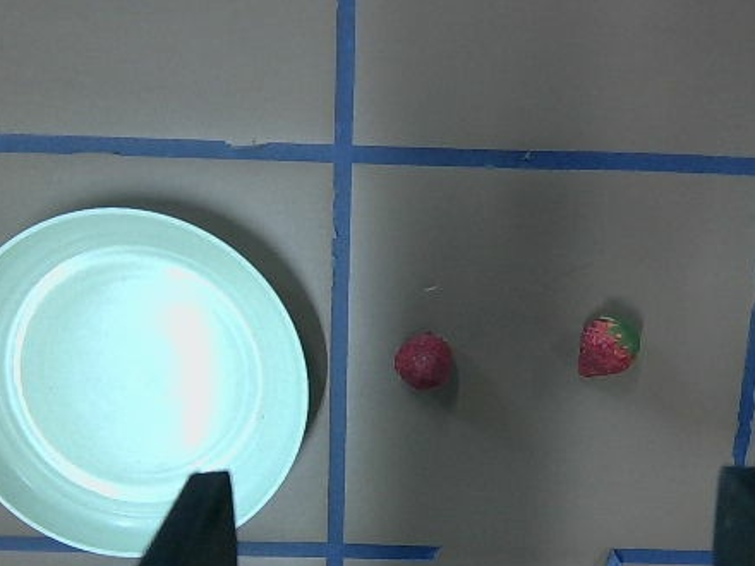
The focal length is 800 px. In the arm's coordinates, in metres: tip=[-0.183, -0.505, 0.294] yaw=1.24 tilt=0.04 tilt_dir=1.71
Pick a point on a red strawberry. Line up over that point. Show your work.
Red strawberry: pixel (610, 342)
Where the gripper would land: (430, 267)
Error right in the image: about 0.094 m
Error up in the image: about -0.037 m
Image right, in the arm's axes = (cos(yaw), sin(yaw)) = (cos(1.24), sin(1.24)) = (0.325, 0.946)
Image up, in the arm's axes = (-sin(yaw), cos(yaw)) = (-0.946, 0.325)
Move = error right * image right + error up * image up = 0.094 * (0.325, 0.946) + (-0.037) * (-0.946, 0.325) = (0.066, 0.077) m
Target = tip + move = (-0.183, -0.505) + (0.066, 0.077) = (-0.117, -0.428) m
Length of the move = sqrt(0.066^2 + 0.077^2) = 0.101 m
Already lined up (within 0.02 m)? 0.101 >= 0.02, so no
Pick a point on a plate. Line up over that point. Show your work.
Plate: pixel (124, 359)
Where the gripper would land: (430, 267)
Error right in the image: about -0.173 m
Error up in the image: about -0.049 m
Image right, in the arm's axes = (cos(yaw), sin(yaw)) = (cos(1.24), sin(1.24)) = (0.325, 0.946)
Image up, in the arm's axes = (-sin(yaw), cos(yaw)) = (-0.946, 0.325)
Move = error right * image right + error up * image up = -0.173 * (0.325, 0.946) + (-0.049) * (-0.946, 0.325) = (-0.010, -0.180) m
Target = tip + move = (-0.183, -0.505) + (-0.010, -0.180) = (-0.193, -0.685) m
Length of the move = sqrt((-0.010)^2 + (-0.180)^2) = 0.180 m
Already lined up (within 0.02 m)? 0.180 >= 0.02, so no
